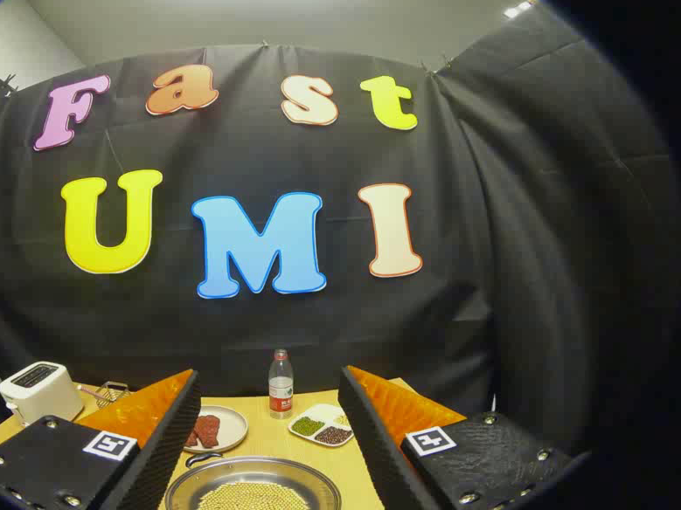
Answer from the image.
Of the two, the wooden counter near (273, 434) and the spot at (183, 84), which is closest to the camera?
wooden counter near (273, 434)
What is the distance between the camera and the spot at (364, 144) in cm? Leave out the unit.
79.4
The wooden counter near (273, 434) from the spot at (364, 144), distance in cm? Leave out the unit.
92.0
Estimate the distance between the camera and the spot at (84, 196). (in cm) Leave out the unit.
51.5
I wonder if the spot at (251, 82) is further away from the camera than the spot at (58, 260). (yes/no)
yes
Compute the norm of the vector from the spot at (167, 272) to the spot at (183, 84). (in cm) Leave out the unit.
67.9
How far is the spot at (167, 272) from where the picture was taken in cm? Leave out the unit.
62.0
